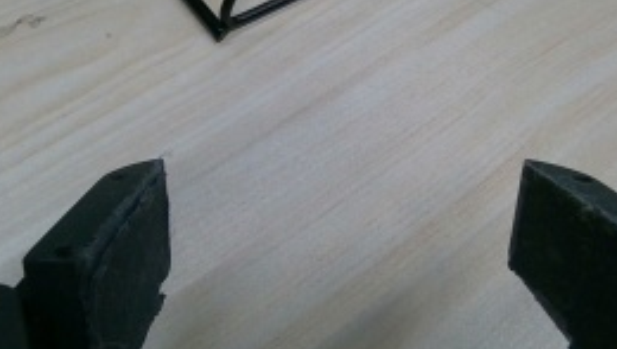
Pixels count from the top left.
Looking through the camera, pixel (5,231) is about 0.130 m away.
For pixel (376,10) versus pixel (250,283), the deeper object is pixel (376,10).
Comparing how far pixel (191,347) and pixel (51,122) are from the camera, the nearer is pixel (191,347).
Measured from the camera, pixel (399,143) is 0.152 m away.
